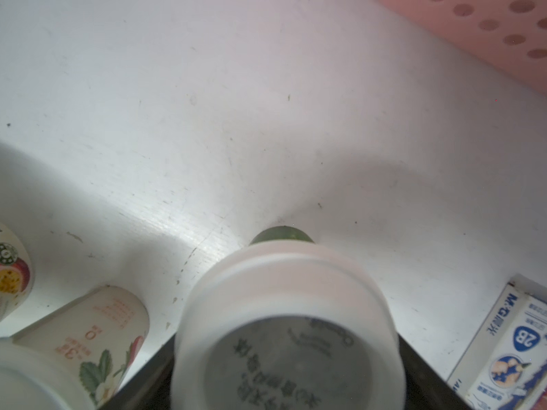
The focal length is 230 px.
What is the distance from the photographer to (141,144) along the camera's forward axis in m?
0.132

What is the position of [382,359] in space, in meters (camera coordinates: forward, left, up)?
(0.061, -0.029, -0.039)

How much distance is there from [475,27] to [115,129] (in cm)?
19.4

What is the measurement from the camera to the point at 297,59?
4.97 inches

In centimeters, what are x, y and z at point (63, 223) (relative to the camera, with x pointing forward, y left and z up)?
(14.1, 12.6, -1.1)

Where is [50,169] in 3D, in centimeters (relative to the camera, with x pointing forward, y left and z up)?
(13.4, 12.7, 1.9)

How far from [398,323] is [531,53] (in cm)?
15.9

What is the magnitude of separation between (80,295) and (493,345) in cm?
27.2

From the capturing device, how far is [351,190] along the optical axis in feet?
0.462

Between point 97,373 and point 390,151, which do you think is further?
point 390,151

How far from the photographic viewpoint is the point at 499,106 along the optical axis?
0.438ft

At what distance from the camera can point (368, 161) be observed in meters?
0.138

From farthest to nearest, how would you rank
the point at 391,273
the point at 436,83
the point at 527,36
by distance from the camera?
the point at 391,273, the point at 436,83, the point at 527,36

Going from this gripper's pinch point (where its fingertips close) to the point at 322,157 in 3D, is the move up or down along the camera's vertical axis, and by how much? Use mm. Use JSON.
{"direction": "up", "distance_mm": 77}

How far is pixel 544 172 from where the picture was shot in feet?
0.462

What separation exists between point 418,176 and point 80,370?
194 millimetres

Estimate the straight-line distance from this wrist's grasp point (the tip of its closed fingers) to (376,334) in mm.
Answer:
47

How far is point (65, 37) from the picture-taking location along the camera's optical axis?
122 millimetres

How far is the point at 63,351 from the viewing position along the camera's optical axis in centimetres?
10.0

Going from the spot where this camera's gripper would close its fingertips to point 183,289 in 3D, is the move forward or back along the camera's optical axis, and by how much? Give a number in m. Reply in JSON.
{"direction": "forward", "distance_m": 0.056}

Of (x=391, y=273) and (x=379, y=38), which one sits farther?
(x=391, y=273)

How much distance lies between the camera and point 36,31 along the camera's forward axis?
12.2 cm

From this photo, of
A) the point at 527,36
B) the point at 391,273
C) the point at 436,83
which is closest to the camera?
the point at 527,36

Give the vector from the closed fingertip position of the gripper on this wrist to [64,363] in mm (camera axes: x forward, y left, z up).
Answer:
(1, 88, -10)

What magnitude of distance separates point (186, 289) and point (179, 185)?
64 mm

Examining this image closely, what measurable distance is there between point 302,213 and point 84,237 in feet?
0.440

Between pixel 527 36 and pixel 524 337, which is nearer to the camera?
pixel 527 36
